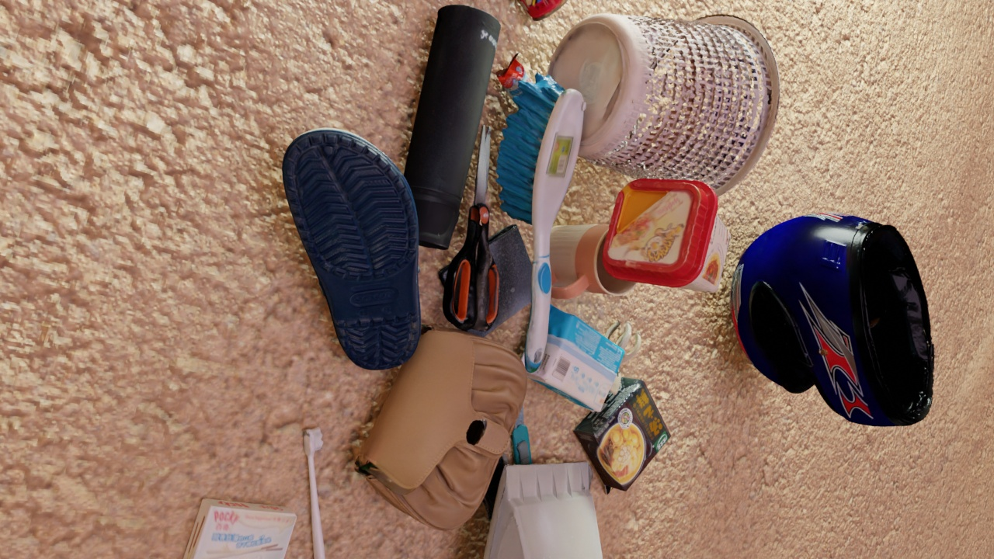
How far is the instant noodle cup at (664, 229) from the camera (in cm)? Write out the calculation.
Opposite edges: (605, 236), (728, 236)
Actual span across the view ~ 13.6 cm
Apparent span = 728 - 605 = 123 px
Focal length ~ 710 px
Distance from the camera = focal length * actual span / apparent span = 710 * 13.6 / 123 = 78.5 cm
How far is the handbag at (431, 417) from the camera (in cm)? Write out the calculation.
Opposite edges: (487, 339), (405, 514)
Actual span across the view ~ 20.4 cm
Apparent span = sqrt((487 - 405)**2 + (514 - 339)**2) = 193 px
Distance from the camera = focal length * actual span / apparent span = 710 * 20.4 / 193 = 75.0 cm
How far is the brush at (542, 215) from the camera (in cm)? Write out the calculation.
Opposite edges: (573, 88), (525, 368)
Actual span across the view ~ 31.2 cm
Apparent span = sqrt((573 - 525)**2 + (368 - 88)**2) = 284 px
Distance from the camera = focal length * actual span / apparent span = 710 * 31.2 / 284 = 78.0 cm
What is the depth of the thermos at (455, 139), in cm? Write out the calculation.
Opposite edges: (474, 7), (421, 246)
Actual span across the view ~ 25.7 cm
Apparent span = sqrt((474 - 421)**2 + (246 - 7)**2) = 245 px
Distance from the camera = focal length * actual span / apparent span = 710 * 25.7 / 245 = 74.5 cm
